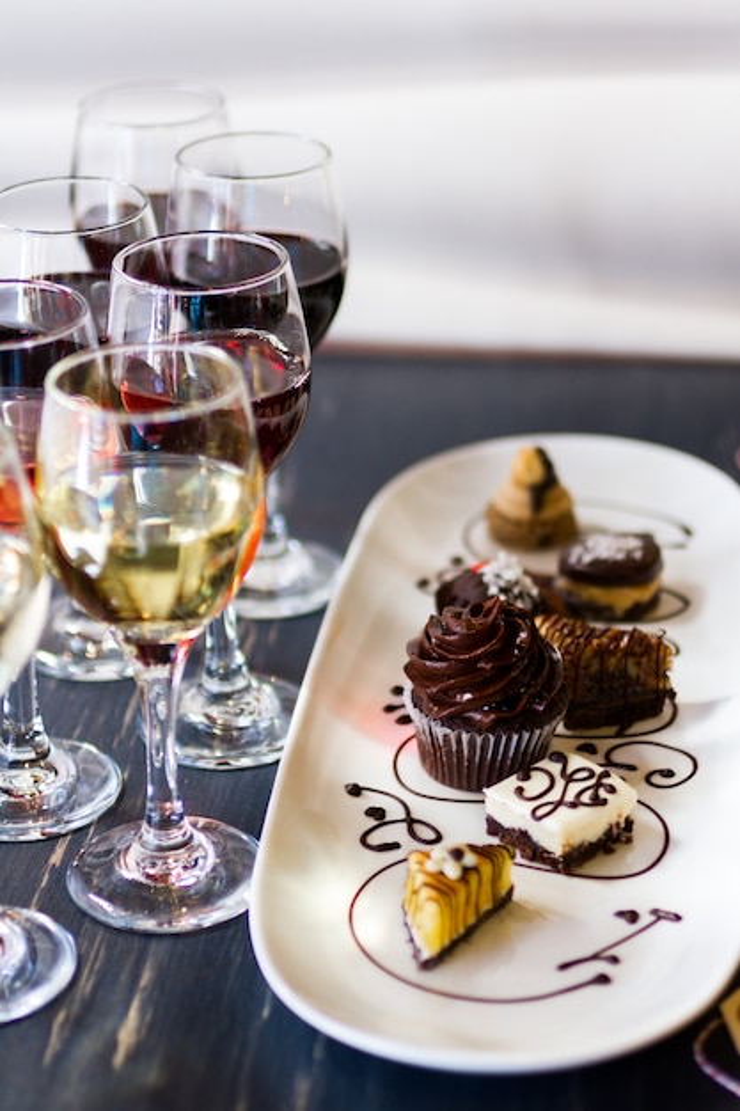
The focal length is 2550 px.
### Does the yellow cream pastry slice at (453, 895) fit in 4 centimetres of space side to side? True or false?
True

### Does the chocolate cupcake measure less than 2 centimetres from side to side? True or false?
False

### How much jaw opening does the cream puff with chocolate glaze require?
Around 3.8 centimetres

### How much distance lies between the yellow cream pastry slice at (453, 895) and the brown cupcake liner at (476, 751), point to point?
Around 8.8 centimetres

